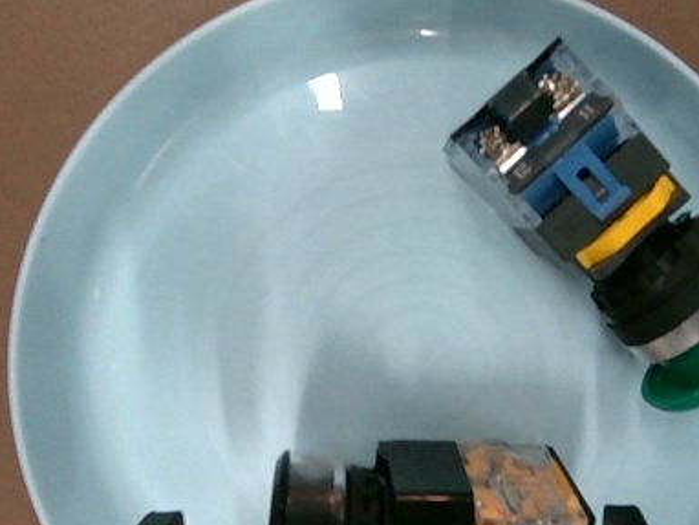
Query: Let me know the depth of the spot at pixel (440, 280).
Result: 17.5 cm
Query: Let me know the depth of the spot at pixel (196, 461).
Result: 18.7 cm
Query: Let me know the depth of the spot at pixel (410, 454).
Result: 15.6 cm
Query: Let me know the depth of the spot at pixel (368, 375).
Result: 18.0 cm
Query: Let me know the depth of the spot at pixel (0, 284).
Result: 19.1 cm
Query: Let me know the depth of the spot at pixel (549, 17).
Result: 15.1 cm
